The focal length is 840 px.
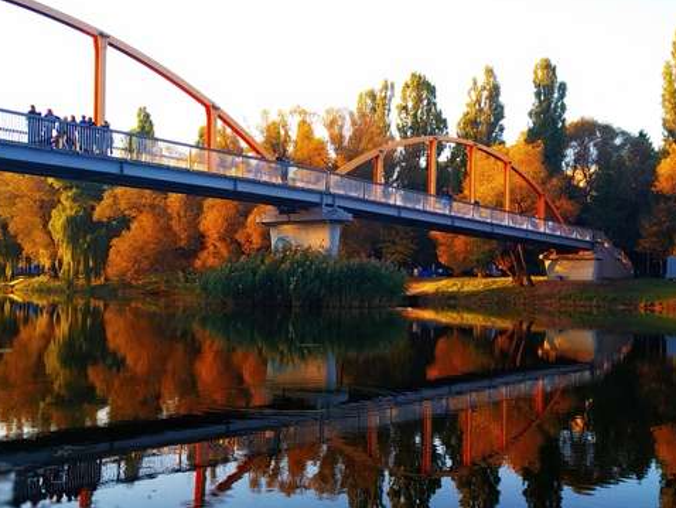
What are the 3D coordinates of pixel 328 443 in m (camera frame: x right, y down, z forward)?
(-0.12, 2.61, 11.54)

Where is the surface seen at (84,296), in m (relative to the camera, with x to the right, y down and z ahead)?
(-19.28, 3.25, 65.17)

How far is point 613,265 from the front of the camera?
6287cm

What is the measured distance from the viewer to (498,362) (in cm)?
2269

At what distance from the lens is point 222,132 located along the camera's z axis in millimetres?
64578

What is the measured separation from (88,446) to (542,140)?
60.8m

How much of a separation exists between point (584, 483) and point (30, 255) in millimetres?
72811

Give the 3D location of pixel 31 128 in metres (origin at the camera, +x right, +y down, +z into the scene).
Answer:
(-11.35, -4.67, 32.05)

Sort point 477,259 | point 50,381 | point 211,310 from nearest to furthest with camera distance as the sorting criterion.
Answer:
1. point 50,381
2. point 211,310
3. point 477,259

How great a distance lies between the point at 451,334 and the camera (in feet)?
109

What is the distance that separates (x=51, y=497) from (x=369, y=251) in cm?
5706

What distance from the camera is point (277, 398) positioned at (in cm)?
1570

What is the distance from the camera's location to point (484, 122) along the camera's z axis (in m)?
76.5

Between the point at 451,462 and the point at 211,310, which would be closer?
the point at 451,462

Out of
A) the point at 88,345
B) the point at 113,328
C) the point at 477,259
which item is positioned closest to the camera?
the point at 88,345

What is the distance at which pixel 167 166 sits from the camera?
37.2 meters

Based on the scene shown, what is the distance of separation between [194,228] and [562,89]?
109 ft

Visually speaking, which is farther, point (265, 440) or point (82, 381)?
point (82, 381)

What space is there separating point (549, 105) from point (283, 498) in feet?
217

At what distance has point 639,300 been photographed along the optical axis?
52406 mm

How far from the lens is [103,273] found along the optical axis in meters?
66.2

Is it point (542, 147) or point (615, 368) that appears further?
point (542, 147)

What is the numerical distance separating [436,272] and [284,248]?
106 ft
